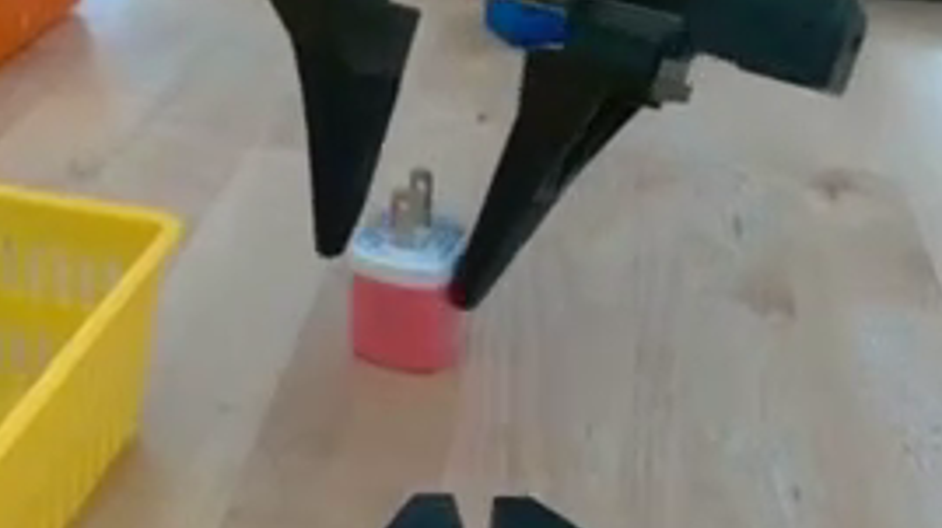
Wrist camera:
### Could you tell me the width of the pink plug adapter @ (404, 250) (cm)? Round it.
3cm wide.

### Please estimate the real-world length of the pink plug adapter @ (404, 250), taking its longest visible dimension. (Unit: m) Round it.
Approximately 0.05m.

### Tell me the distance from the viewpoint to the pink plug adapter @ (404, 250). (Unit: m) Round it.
The pink plug adapter @ (404, 250) sits about 0.30m away.

